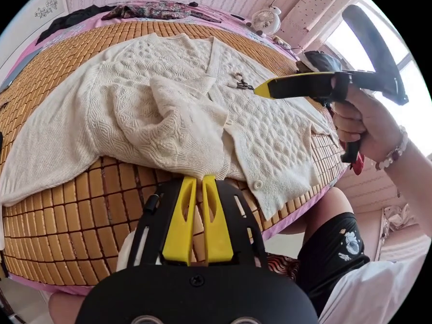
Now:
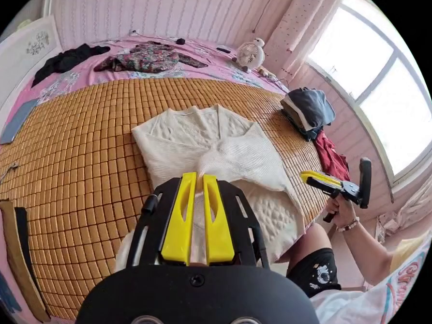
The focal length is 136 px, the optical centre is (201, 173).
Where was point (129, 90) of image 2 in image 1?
[136, 27]
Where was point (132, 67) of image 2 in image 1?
[142, 14]
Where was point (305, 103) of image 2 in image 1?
[322, 63]
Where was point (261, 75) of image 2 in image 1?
[276, 42]
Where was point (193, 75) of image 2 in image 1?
[205, 24]
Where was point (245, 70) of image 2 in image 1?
[259, 34]
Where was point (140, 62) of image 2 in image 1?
[150, 10]
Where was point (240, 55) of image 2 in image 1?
[255, 20]
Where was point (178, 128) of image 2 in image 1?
[186, 50]
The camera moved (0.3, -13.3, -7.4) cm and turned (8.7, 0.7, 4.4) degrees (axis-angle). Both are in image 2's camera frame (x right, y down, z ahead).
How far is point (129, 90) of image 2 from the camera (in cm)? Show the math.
Same point in image 1: (136, 27)
Lens distortion: too large to triangulate
Depth by eye ≈ 41.2 cm
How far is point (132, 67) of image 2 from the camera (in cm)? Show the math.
Same point in image 1: (142, 14)
Lens distortion: too large to triangulate
Depth by eye ≈ 46.8 cm
